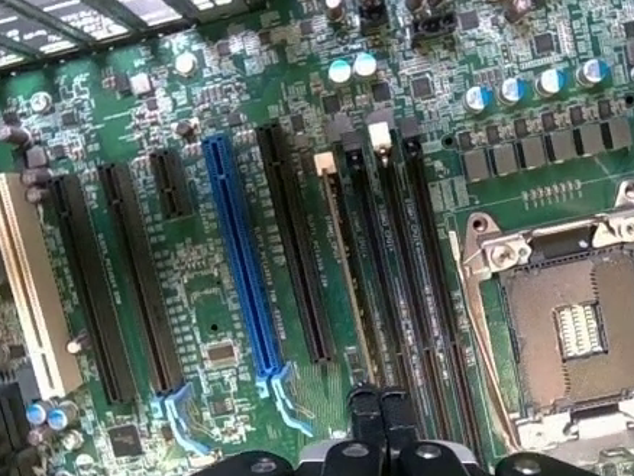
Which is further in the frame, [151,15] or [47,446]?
[47,446]

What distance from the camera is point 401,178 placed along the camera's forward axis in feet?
0.689

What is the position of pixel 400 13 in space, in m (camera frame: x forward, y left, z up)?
(0.206, -0.030, 0.081)

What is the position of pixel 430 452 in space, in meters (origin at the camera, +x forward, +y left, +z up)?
(0.113, -0.023, -0.043)

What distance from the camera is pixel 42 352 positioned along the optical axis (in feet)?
0.701

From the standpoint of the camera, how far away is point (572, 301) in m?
0.207

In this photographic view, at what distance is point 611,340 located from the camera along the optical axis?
0.679 feet

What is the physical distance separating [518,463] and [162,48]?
18.5 centimetres

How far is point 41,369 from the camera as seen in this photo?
8.41 inches

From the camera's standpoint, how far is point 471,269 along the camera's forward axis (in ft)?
0.679

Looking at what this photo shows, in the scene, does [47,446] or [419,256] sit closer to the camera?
[419,256]

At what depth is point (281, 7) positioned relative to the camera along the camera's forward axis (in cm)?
21.0

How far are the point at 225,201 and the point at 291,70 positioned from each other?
55 mm

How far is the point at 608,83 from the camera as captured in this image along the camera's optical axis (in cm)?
20.2

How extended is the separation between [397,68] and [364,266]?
74mm

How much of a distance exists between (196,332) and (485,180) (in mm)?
124

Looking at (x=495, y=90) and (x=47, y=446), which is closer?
(x=495, y=90)

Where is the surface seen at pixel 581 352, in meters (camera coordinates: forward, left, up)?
(0.210, -0.099, -0.043)

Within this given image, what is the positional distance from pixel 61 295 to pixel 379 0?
0.532ft

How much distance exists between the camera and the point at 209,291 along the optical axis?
0.221m

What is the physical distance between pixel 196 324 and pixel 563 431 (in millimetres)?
146
